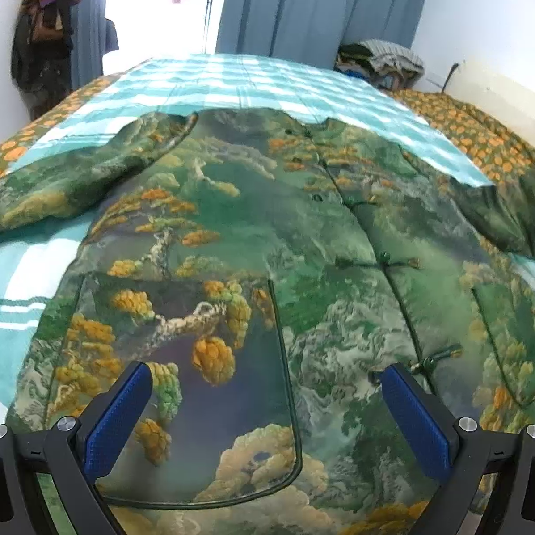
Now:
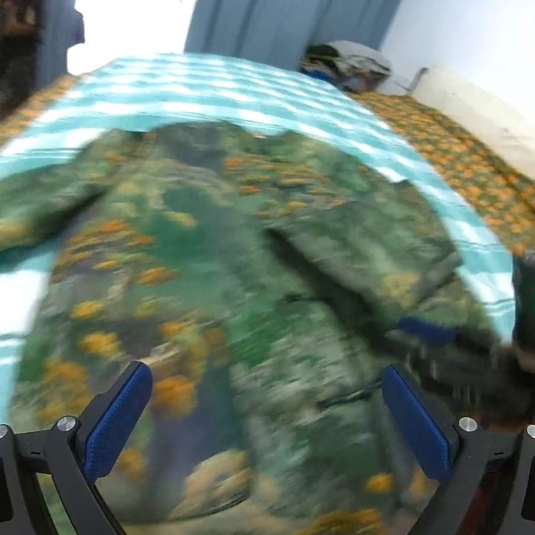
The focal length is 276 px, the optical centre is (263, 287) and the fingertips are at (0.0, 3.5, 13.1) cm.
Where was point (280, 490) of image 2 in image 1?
[328, 477]
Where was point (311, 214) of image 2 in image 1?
[360, 190]
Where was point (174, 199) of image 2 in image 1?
[217, 171]
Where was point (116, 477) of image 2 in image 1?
[133, 450]
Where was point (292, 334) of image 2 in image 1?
[345, 299]
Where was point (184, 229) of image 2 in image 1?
[228, 197]
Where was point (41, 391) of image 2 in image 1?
[61, 348]
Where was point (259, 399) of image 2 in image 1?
[308, 367]
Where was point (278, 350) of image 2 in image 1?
[329, 315]
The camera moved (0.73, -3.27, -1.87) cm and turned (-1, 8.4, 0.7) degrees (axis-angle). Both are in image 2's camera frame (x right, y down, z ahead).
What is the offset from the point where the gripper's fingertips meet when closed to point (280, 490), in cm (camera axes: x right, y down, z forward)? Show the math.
In image 1: (328, 477)
Lens distortion: too large to triangulate
Estimated depth ≈ 14.1 cm
Right of the camera ≈ 1.1 cm
Down from the camera ≈ 12.9 cm
From the fingertips = (right, down, depth) - fingertips = (1.1, 12.9, 14.1) - (0.0, 3.5, 13.1) = (1.1, 9.4, 1.0) cm
Between the fingers? no
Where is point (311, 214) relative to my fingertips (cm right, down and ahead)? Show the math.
In image 1: (360, 190)
Lens distortion: too large to triangulate
Estimated depth ≈ 35.4 cm
Right of the camera ≈ 6.4 cm
Down from the camera ≈ -9.7 cm
From the fingertips = (right, down, depth) - fingertips = (6.4, -9.7, 35.4) - (0.0, 3.5, 13.1) = (6.4, -13.2, 22.3) cm
Between the fingers? no
